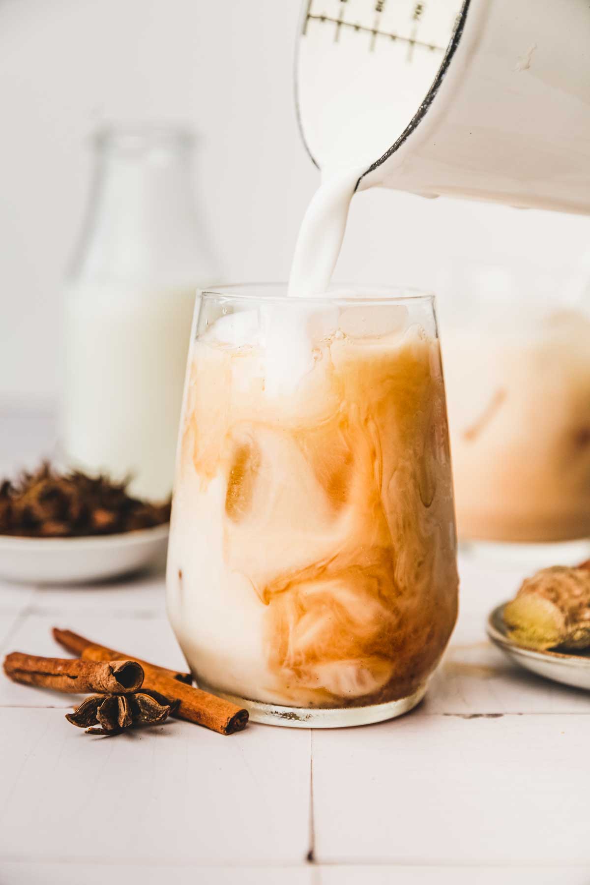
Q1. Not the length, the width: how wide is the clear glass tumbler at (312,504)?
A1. 7.2 cm

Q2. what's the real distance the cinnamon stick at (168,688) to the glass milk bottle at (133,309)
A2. 26.9 cm

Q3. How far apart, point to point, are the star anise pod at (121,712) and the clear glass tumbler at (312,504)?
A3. 7.5 cm

